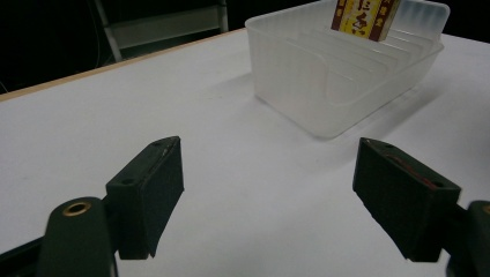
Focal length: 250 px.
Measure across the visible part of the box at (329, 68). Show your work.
Real span ≈ 23.0 cm
Opposite edges: (253, 79), (437, 53)
Span in the image = √((437 - 253)² + (79 - 53)²) = 186 px
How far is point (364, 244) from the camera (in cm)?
18.5
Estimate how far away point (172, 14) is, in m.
1.708
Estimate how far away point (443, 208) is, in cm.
6.6
